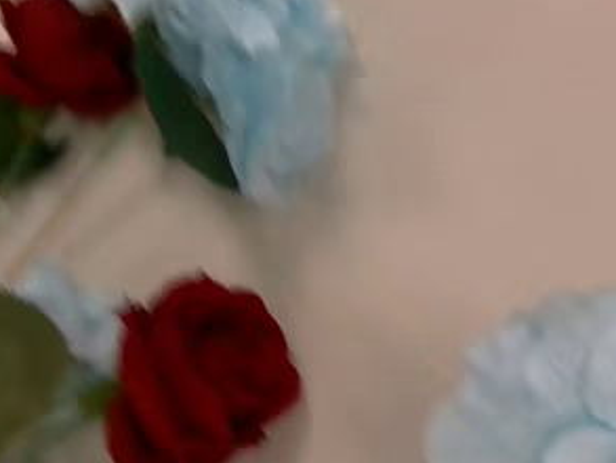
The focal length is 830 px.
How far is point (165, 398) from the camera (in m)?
0.308
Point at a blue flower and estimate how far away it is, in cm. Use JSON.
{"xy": [244, 15], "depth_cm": 33.8}
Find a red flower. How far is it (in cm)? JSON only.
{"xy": [53, 53], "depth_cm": 43.9}
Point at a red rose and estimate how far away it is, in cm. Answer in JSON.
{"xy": [200, 375], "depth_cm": 30.6}
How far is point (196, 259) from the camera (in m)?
0.411
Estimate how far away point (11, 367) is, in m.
0.318
